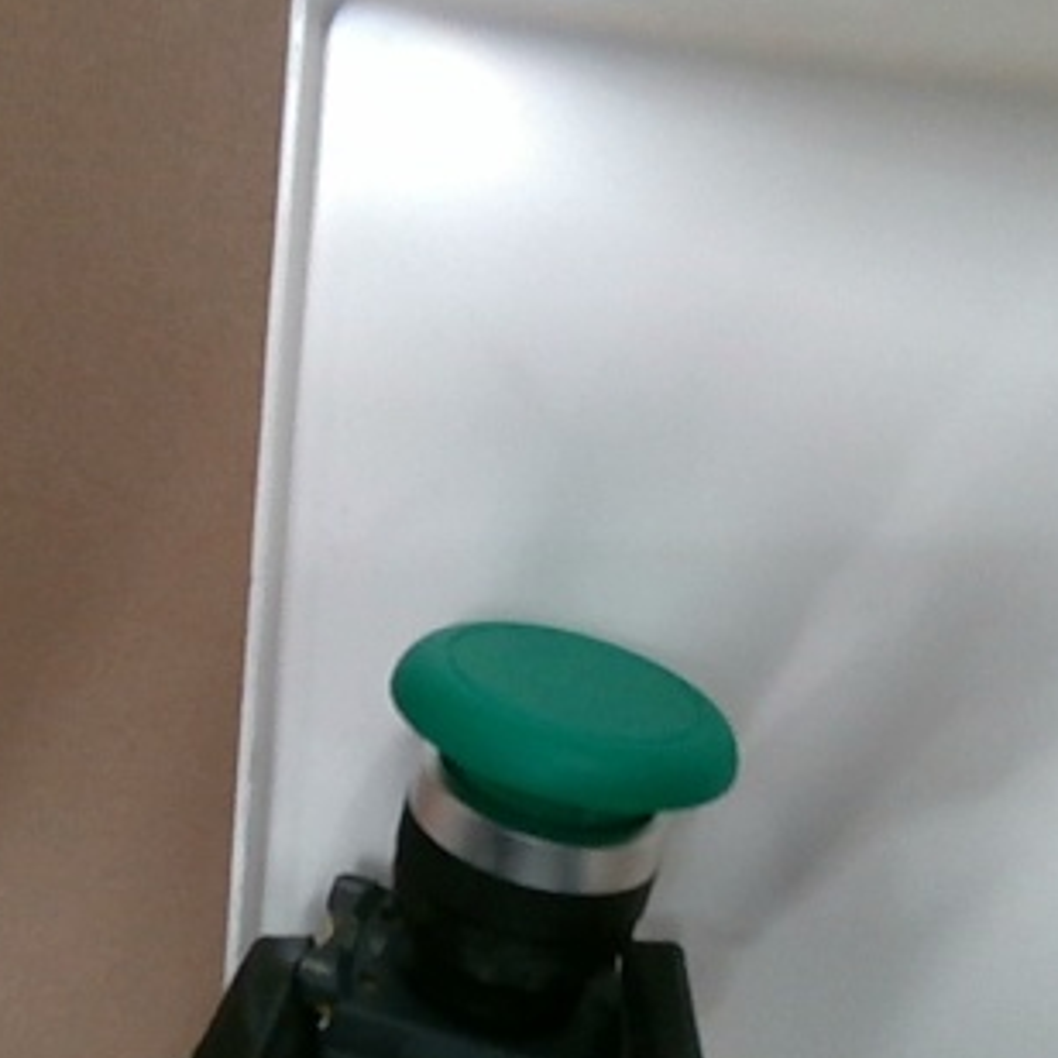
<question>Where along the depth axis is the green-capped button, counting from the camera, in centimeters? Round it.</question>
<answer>13 centimeters</answer>
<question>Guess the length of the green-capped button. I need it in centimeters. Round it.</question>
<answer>4 centimeters</answer>
